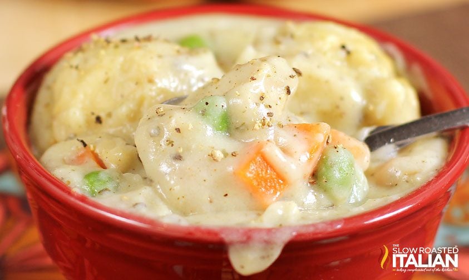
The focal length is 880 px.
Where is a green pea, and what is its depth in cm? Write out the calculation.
Location: (336, 173)
Endpoints: (334, 145), (339, 203)
Span in the image = √((339 − 334)² + (203 − 145)²) = 58 px
Real span ≈ 1.1 cm
Distance from the camera = focal length × real span / span in the image = 880 × 1.1 / 58 = 16.7 cm
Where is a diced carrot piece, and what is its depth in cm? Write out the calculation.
Location: (261, 175)
Endpoints: (250, 148), (272, 202)
Span in the image = √((272 − 250)² + (202 − 148)²) = 58 px
Real span ≈ 1.1 cm
Distance from the camera = focal length × real span / span in the image = 880 × 1.1 / 58 = 16.7 cm
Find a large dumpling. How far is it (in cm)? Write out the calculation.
Location: (114, 87)
Endpoints: (32, 117), (211, 52)
Span in the image = √((211 − 32)² + (117 − 52)²) = 190 px
Real span ≈ 4.1 cm
Distance from the camera = focal length × real span / span in the image = 880 × 4.1 / 190 = 19.0 cm
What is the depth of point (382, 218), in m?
0.15
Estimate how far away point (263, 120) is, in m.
0.17
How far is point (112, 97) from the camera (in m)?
0.19
